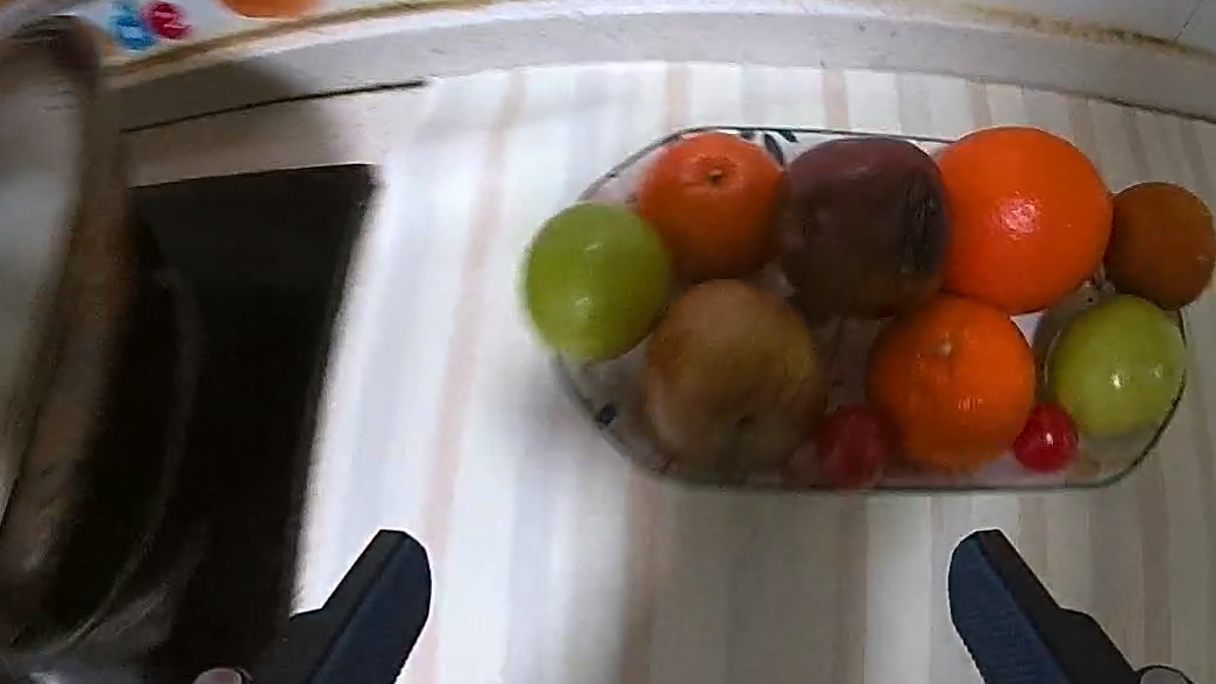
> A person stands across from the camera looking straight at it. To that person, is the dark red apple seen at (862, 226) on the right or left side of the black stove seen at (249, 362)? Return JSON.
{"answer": "left"}
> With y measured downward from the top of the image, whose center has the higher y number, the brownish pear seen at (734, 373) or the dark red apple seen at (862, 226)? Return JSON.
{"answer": "the brownish pear"}
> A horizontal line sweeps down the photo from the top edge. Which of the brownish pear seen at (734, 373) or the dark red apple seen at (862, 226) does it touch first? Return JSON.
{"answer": "the dark red apple"}
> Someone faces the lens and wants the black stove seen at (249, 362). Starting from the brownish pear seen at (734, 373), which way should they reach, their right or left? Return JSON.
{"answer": "right"}
